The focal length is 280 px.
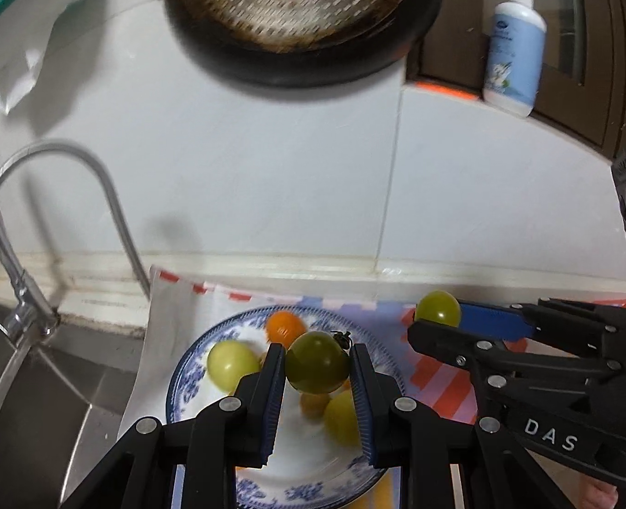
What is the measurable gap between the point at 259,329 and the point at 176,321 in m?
0.090

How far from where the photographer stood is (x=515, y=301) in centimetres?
31.9

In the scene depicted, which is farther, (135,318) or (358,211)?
(135,318)

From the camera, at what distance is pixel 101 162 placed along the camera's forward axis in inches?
9.75

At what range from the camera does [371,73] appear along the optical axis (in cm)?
19.7

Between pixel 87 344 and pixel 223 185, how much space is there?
0.962 ft

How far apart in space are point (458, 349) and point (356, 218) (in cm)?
19.4

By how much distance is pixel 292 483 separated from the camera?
0.542 ft

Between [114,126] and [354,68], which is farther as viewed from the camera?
[114,126]

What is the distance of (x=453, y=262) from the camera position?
0.311 metres

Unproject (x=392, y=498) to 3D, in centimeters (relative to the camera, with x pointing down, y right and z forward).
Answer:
(19.2, 6.3, 15.5)

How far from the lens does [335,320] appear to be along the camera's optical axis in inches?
11.92

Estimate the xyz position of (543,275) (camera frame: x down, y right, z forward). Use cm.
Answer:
(2.2, 33.5, 30.8)

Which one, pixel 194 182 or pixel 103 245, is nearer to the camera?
pixel 194 182

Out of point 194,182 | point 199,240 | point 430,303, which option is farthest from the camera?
point 199,240

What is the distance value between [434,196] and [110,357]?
426 mm

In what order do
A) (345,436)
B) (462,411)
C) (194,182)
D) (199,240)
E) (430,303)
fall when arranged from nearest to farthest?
1. (430,303)
2. (345,436)
3. (462,411)
4. (194,182)
5. (199,240)

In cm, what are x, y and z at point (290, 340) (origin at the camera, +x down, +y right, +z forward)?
(8.2, -2.2, 26.2)

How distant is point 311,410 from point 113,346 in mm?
272

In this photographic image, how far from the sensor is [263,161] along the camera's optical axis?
254mm

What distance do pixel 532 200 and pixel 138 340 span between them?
20.13 inches

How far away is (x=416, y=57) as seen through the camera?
0.783 ft

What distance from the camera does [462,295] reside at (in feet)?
1.043
